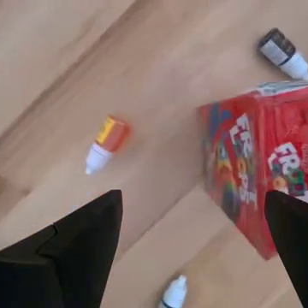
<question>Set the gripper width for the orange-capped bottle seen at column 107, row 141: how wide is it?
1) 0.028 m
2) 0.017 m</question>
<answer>2) 0.017 m</answer>
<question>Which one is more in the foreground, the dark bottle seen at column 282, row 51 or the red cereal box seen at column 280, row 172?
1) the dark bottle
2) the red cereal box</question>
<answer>2) the red cereal box</answer>
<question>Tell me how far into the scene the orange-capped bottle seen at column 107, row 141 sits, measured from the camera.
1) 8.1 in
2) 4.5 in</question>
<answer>1) 8.1 in</answer>
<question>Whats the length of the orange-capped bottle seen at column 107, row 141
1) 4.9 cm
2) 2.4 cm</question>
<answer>1) 4.9 cm</answer>
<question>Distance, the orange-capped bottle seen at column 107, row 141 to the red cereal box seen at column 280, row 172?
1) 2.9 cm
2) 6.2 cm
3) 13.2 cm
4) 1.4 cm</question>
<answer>3) 13.2 cm</answer>
